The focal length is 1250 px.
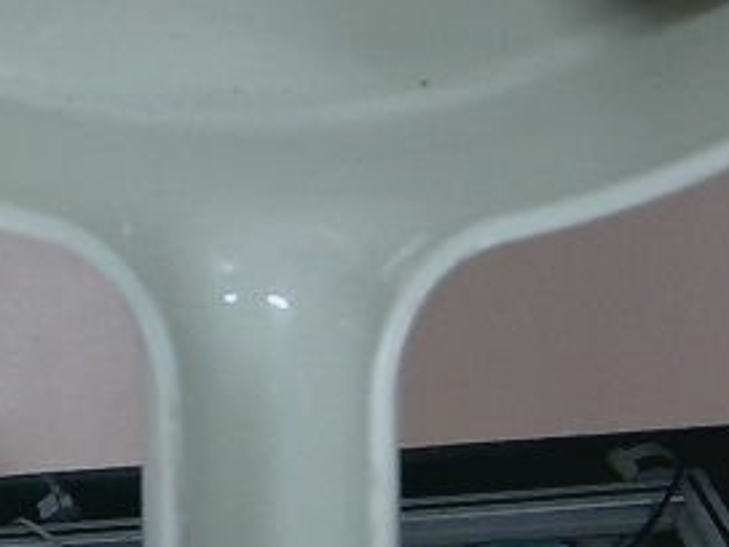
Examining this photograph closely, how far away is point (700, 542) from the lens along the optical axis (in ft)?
4.635

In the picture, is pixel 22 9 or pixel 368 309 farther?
pixel 22 9

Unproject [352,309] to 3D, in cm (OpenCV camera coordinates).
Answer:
(-0.1, 0.4, 14.2)

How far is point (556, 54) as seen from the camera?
192 mm

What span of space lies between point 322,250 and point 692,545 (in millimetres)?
1355

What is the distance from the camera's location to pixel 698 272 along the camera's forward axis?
21.36 inches

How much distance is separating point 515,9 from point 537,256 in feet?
1.121

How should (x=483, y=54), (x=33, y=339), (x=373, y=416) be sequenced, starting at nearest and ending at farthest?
(x=373, y=416) → (x=483, y=54) → (x=33, y=339)

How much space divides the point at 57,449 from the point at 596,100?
0.414m

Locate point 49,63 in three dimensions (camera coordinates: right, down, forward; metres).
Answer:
(-0.047, -0.031, 0.180)

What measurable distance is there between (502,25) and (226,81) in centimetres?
4.3

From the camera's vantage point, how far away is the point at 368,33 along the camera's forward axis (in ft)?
0.629

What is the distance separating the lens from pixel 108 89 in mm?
182

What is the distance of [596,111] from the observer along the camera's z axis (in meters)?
0.174

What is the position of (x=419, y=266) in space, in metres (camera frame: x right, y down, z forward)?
(0.006, -0.001, 0.145)

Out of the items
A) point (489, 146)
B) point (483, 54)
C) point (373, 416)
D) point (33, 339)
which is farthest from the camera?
point (33, 339)

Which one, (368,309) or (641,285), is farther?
(641,285)

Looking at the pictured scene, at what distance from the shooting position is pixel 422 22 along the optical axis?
0.633ft

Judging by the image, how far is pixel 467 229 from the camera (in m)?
0.147

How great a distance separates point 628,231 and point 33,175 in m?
0.406

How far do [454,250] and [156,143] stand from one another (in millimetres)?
49

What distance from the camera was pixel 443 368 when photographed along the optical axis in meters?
0.550
